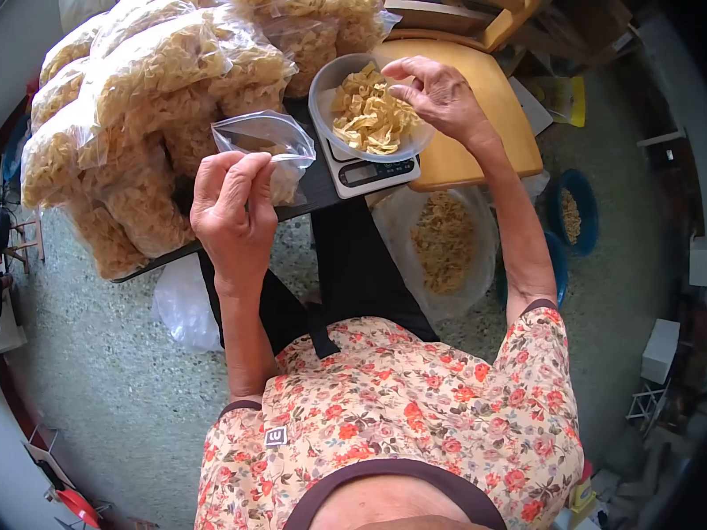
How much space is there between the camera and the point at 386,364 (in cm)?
30.1

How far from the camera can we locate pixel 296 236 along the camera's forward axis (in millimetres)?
889

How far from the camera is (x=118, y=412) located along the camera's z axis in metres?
0.822

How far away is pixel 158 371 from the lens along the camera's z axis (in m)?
0.842

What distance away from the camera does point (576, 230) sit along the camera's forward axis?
117.1 cm

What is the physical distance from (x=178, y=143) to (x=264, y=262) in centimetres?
21.6

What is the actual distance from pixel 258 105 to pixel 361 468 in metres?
0.374

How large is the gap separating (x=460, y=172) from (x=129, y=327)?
4.125ft

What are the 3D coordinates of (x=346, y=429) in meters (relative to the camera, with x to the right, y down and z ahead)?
(-0.003, 0.134, 0.193)

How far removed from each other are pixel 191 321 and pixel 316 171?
2.147ft

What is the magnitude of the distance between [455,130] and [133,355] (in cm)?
130.1

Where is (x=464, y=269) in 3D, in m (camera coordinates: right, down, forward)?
(0.421, 0.018, 0.970)

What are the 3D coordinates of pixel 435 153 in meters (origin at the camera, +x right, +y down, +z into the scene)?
(0.170, -0.224, 0.504)

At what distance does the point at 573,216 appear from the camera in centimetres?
116.5

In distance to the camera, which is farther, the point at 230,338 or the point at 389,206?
the point at 389,206

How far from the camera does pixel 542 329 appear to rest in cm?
24.0

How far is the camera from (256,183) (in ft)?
0.698

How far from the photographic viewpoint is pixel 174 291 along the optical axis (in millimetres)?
715

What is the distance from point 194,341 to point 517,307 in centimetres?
87.1
